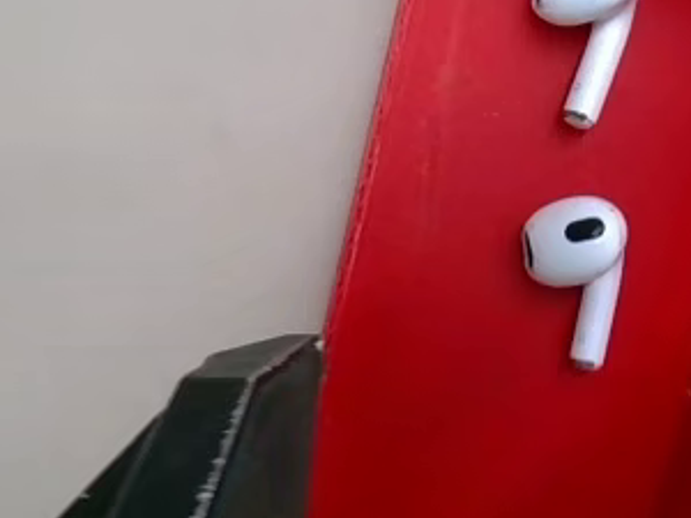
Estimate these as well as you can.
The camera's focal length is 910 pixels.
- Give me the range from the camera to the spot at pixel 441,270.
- 0.164 metres
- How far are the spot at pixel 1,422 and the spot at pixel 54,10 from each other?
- 0.070 metres
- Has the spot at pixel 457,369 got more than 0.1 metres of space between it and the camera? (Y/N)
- Y
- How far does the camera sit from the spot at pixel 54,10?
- 0.159 metres
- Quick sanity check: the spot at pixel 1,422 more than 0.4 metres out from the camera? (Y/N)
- N
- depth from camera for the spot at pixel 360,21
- 0.163 metres
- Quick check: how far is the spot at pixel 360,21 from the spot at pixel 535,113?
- 0.035 metres
